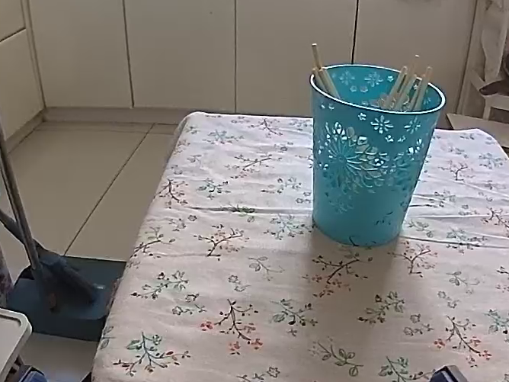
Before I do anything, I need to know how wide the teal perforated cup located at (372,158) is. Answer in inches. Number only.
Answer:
4.4
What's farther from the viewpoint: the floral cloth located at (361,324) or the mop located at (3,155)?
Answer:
mop
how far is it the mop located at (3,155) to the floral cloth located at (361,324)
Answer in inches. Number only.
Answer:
22.7
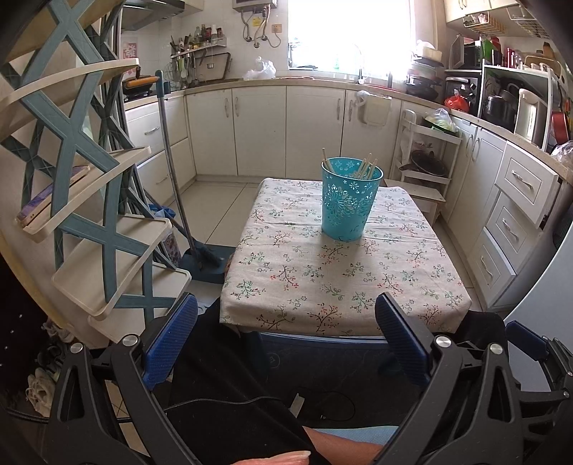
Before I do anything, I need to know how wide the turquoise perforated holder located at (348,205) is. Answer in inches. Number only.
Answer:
4.5
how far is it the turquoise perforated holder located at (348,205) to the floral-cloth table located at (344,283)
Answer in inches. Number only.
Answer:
6.1
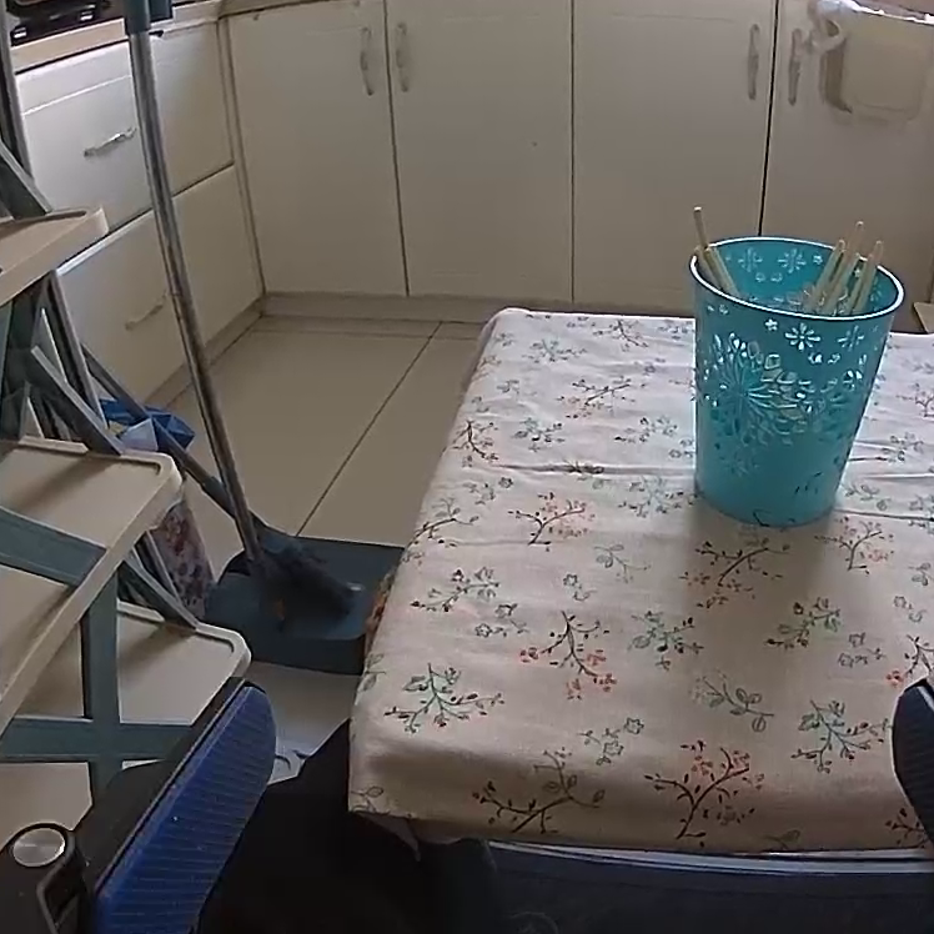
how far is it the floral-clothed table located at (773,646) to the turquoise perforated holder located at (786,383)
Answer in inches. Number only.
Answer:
6.0
